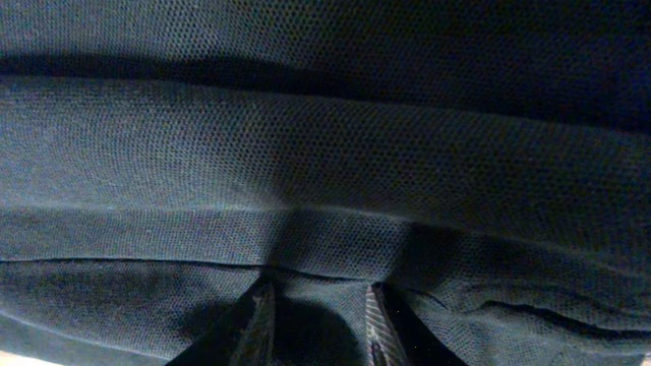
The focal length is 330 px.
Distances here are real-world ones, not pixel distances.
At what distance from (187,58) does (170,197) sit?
31 millimetres

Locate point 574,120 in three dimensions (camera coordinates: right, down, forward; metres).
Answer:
(0.047, -0.011, 0.061)

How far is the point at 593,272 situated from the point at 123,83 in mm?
105

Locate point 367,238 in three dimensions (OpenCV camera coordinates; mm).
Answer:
(11, 13, 77)

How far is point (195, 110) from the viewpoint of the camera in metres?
0.065

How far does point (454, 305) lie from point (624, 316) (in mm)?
34

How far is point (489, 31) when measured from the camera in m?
0.057

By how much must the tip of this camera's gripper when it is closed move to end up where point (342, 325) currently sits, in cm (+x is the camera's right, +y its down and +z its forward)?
(0.6, 0.8, 0.2)

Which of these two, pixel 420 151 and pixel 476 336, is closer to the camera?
pixel 420 151

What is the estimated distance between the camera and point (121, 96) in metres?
0.067

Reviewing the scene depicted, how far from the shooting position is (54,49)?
0.074 metres

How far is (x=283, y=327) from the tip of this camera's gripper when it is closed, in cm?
1.5

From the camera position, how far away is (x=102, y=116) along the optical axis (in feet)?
0.224

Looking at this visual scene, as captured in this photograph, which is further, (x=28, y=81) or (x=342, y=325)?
(x=342, y=325)

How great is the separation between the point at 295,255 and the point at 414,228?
30 millimetres

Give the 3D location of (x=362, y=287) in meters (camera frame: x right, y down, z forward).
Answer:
(0.010, 0.028, 0.086)

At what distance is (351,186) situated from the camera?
0.065 metres

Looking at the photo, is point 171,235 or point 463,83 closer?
point 463,83

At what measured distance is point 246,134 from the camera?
0.211 feet

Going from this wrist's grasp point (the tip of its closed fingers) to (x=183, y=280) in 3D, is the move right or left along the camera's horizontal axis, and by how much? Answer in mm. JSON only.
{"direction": "left", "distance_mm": 40}

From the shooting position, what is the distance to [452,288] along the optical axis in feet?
0.240

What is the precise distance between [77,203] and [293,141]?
61 millimetres

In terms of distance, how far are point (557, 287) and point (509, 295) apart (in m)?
0.010

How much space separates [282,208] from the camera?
0.076 metres
